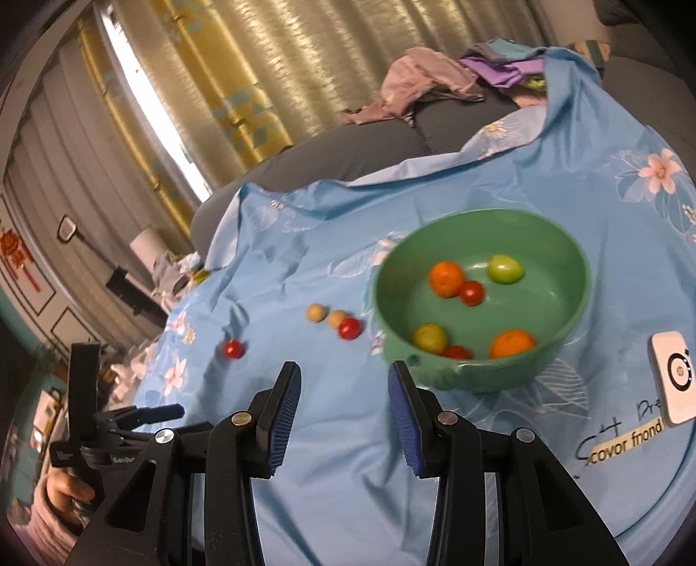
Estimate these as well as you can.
Work out how far pixel [482, 173] is from the camera's viewpoint. 47.0 cm.
Between pixel [187, 220] and the green bowl @ [543, 319], what's the distance? 141.3 cm.
Of pixel [187, 220] and pixel [547, 143], is the latter farther from the camera? No.
